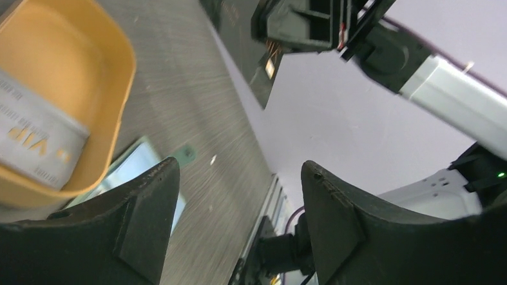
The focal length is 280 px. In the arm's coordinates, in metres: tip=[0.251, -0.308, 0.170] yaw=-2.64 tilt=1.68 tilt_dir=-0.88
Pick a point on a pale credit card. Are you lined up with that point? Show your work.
Pale credit card: at (26, 135)
Going straight down, the gripper lands at: (51, 240)
Error right in the image ≈ -0.060 m
Error up in the image ≈ 0.047 m
Image right, in the arm's axes = (cos(yaw), sin(yaw)) = (cos(-2.64), sin(-2.64)) = (-0.877, -0.481)
Image up, in the arm's axes = (-sin(yaw), cos(yaw)) = (0.481, -0.877)
Move = error right · image right + error up · image up = -0.060 · (-0.877, -0.481) + 0.047 · (0.481, -0.877) = (0.075, -0.012) m
New position = tip + move = (0.251, -0.308) + (0.075, -0.012) = (0.326, -0.320) m
Length of the move = √(0.075² + (-0.012)²) = 0.076 m
Lined up (within 0.02 m)? 0.076 ≥ 0.02, so no
